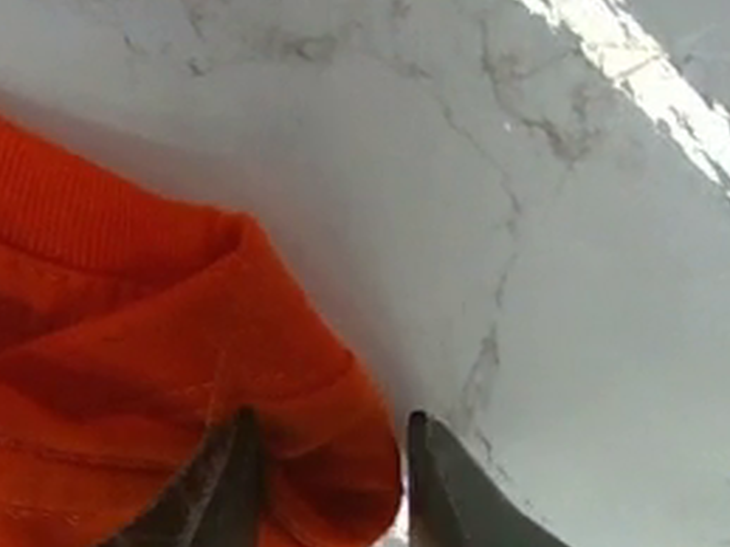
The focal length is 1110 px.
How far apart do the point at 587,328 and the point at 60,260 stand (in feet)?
0.228

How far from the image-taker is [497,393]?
0.495 feet

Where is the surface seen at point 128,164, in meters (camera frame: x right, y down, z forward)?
(-0.030, -0.014, 0.140)

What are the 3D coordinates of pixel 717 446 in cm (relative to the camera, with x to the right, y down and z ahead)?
(4.9, 2.4, 15.3)

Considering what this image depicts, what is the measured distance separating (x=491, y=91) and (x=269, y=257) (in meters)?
0.035

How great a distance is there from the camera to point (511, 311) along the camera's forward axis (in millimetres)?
147

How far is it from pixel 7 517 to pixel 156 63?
0.064 meters

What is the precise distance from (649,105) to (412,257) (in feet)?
0.116

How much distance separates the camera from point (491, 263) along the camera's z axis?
0.145 m

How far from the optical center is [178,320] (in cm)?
14.1

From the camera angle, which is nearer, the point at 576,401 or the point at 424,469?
the point at 424,469

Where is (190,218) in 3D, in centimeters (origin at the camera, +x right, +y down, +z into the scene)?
(-2.2, -0.7, 14.1)

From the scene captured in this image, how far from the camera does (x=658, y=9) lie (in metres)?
0.133

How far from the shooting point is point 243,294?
0.460 ft

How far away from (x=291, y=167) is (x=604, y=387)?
5.2 centimetres

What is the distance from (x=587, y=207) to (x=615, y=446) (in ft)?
0.116

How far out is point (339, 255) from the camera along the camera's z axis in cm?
14.4

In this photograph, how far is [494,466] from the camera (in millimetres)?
155

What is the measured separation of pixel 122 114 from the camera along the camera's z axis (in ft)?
0.454
